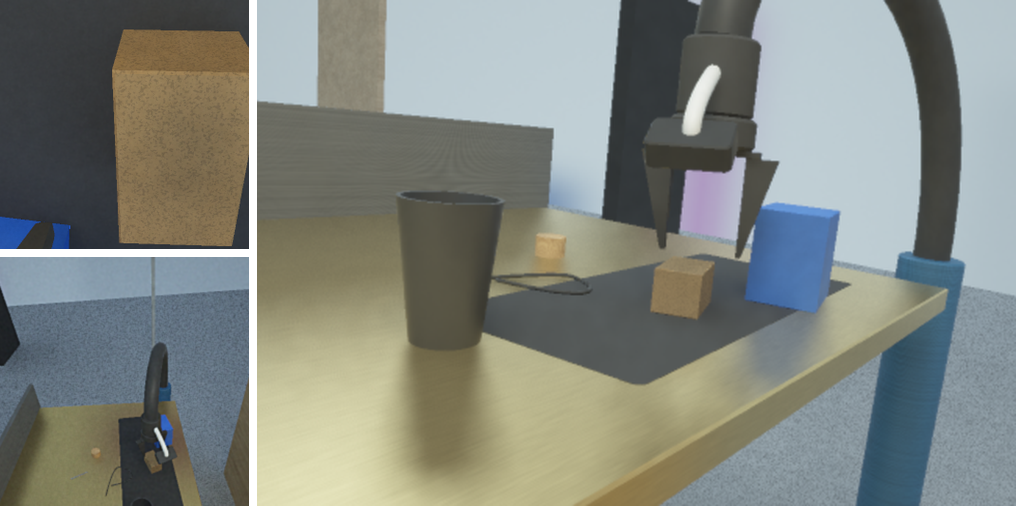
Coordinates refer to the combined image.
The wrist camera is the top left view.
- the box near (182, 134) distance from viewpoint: 4.5 in.
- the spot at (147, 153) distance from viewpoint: 4.7 in.
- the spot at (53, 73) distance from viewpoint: 6.0 in.
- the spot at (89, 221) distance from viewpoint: 7.6 in.
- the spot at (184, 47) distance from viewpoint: 4.8 in.
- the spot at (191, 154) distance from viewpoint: 4.6 in.
